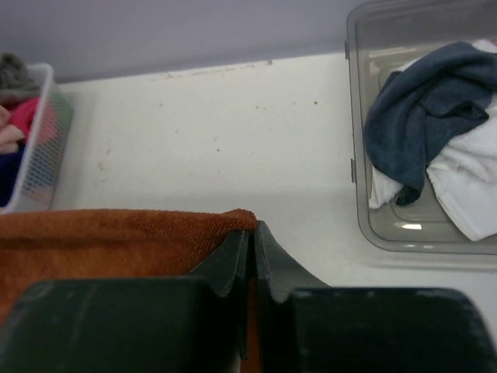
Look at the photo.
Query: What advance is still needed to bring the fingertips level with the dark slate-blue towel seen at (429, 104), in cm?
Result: 30.9
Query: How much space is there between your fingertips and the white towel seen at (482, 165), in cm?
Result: 42.7
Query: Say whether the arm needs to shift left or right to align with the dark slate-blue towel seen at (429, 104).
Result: right
